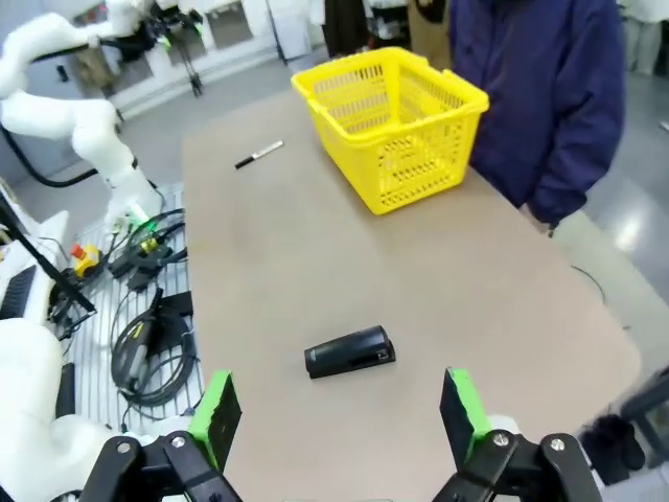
the stapler length estimate:
11.4 centimeters
depth reading for the stapler:
47.0 centimeters
distance camera to the marker:
90.8 centimeters
the marker located at (258,154) / the stapler located at (350,352) distance:
61.7 centimeters
